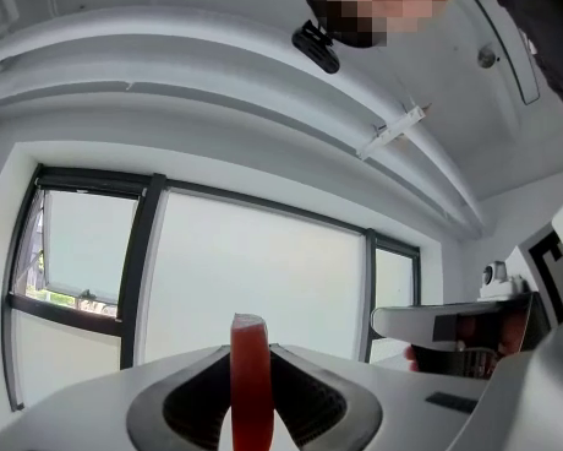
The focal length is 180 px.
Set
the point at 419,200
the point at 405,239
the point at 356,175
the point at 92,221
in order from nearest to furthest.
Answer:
the point at 92,221
the point at 356,175
the point at 419,200
the point at 405,239

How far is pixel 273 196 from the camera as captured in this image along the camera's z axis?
1.18m

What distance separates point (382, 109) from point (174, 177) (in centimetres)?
111.3

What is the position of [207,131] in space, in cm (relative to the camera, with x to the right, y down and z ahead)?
(-35.3, -48.3, 84.9)

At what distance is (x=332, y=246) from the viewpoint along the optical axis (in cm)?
143.4

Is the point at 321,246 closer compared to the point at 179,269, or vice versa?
the point at 179,269

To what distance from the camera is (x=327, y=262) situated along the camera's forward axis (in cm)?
137.3

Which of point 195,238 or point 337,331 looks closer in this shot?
point 195,238

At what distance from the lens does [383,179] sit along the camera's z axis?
130.4 centimetres

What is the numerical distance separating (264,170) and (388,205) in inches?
39.14

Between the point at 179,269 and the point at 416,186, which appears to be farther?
the point at 416,186

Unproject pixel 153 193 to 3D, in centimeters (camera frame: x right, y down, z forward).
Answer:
(-69.7, -20.4, 88.1)

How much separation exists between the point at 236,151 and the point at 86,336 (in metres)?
1.31

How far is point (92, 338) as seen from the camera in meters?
0.56

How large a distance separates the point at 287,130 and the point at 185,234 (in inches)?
32.08

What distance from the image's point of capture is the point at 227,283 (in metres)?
1.01

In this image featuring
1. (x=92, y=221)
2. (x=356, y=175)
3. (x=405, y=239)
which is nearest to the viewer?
(x=92, y=221)

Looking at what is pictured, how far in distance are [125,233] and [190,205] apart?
434mm

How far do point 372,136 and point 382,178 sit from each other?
45.9 cm

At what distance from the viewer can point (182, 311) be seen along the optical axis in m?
0.85

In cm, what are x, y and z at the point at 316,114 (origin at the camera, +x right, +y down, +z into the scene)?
(17.2, -51.7, 82.8)

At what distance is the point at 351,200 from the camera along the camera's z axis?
1163mm

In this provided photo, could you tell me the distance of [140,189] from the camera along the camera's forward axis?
2.841 feet
